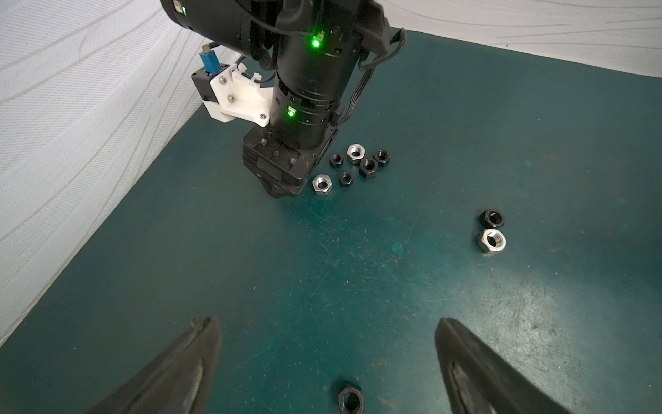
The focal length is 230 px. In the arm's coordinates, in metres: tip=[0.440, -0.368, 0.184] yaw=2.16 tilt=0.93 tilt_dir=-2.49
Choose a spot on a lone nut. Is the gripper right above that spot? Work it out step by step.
Lone nut: pixel (349, 401)
Spot straight below the gripper: (341, 325)
Gap right in the image ≈ 0.006 m
Gap up in the image ≈ -0.059 m
Image right, in the arm's axes = (cos(yaw), sin(yaw)) = (cos(2.16), sin(2.16)) = (-0.556, 0.831)
Image up, in the arm's axes = (-sin(yaw), cos(yaw)) = (-0.831, -0.556)
Move = gap right × image right + gap up × image up = 0.006 × (-0.556, 0.831) + (-0.059) × (-0.831, -0.556) = (0.046, 0.038) m
Goal = tip + move = (0.440, -0.368) + (0.046, 0.038) = (0.486, -0.330) m
Length of the move = √(0.046² + 0.038²) = 0.060 m
Lined up (within 0.02 m)? 0.060 ≥ 0.02, so no
